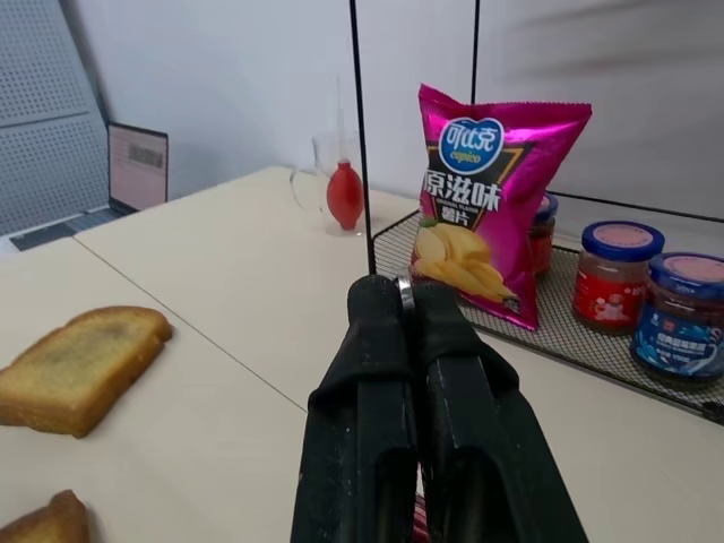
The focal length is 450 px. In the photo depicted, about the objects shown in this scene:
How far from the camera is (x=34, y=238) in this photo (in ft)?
3.589

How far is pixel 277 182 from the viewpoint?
822mm

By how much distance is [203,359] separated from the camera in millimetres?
393

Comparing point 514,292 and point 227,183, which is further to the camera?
point 227,183

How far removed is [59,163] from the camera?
138.6 centimetres

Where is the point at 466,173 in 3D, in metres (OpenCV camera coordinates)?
(0.089, -0.080, 0.357)

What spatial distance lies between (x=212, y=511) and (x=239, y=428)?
0.211ft

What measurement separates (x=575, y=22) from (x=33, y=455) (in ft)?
2.054

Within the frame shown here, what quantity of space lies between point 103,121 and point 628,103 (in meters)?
1.529

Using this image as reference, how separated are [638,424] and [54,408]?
0.417 metres

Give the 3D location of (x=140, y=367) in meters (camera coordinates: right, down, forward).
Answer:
(-0.185, 0.081, 0.378)

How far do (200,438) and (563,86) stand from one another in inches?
19.96

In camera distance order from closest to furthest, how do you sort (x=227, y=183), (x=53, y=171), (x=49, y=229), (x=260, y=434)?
(x=260, y=434) < (x=227, y=183) < (x=49, y=229) < (x=53, y=171)

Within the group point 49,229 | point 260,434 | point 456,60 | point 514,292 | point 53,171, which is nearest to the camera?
point 260,434

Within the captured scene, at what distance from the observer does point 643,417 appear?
30.3 cm

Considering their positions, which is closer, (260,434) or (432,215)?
(260,434)

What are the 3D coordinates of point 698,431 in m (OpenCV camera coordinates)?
(0.227, 0.105, 0.290)

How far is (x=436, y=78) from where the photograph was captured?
587mm

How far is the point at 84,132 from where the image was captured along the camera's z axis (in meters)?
1.414

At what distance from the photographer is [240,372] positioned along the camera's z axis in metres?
0.374

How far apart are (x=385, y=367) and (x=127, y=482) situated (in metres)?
0.296

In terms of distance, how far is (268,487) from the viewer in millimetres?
278

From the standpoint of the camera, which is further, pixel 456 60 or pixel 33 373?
pixel 456 60
